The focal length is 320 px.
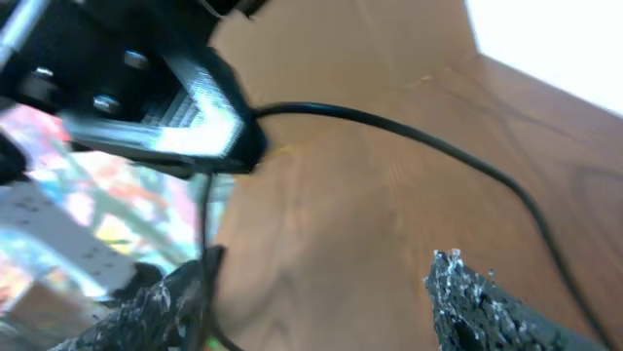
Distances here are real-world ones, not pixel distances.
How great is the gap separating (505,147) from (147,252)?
1259 mm

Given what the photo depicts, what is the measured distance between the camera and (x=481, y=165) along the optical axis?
0.51 m

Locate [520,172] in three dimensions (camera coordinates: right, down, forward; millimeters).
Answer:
(312, -3, 461)

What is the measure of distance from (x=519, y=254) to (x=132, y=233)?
124.6 centimetres

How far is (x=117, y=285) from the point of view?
1.538 ft

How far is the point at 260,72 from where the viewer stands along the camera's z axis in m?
0.87

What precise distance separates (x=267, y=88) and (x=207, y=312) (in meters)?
0.59

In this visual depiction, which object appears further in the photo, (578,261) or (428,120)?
(428,120)

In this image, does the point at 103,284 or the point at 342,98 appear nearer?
the point at 103,284

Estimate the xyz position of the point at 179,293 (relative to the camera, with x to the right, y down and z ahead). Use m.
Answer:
(-0.037, 0.034, 0.090)

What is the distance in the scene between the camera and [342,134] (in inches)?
34.65

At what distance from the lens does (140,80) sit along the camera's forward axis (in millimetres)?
129

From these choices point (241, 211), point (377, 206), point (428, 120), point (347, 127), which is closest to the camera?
point (377, 206)

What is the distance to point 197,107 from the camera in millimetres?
119

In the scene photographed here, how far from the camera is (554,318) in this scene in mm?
307

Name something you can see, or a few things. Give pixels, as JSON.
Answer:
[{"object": "black cable", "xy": [439, 146]}]

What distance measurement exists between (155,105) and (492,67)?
807mm

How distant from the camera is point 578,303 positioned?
0.30 metres
